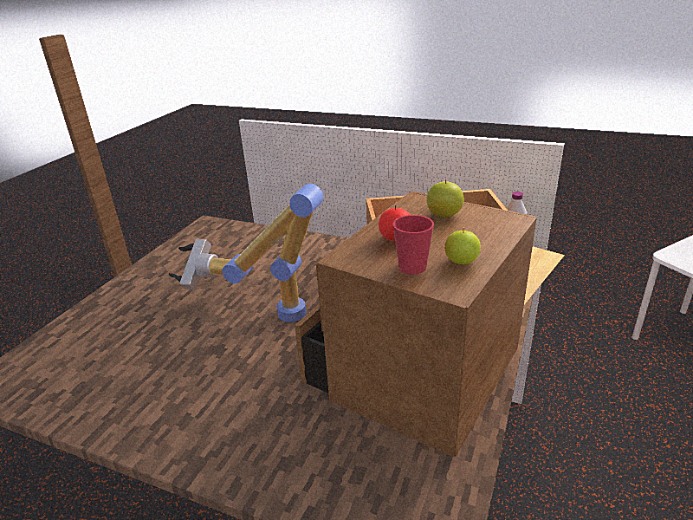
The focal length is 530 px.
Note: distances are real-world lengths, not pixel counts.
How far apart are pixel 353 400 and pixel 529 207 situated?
3.467 ft

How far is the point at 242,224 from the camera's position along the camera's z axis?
1.882 meters

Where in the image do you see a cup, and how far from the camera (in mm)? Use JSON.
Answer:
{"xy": [412, 242], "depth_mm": 868}

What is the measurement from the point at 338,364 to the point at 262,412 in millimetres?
200

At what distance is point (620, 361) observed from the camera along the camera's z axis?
2.428 metres

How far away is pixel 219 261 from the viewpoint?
55.41 inches

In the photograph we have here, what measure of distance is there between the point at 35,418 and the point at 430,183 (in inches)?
54.25

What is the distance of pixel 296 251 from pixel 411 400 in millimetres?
469

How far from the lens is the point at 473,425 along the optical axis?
1049mm

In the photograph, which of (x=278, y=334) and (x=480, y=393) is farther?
(x=278, y=334)

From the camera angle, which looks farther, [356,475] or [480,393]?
[480,393]

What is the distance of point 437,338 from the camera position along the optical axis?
0.877 meters

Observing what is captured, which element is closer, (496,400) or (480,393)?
(480,393)

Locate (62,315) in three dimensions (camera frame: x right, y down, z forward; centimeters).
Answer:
(-76.9, 15.2, 144.7)

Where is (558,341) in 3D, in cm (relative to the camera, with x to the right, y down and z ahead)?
(101.9, 39.4, 256.7)

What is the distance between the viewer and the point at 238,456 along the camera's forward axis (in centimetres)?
101.6

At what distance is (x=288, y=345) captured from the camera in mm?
1293

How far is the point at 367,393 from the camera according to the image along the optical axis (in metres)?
1.045
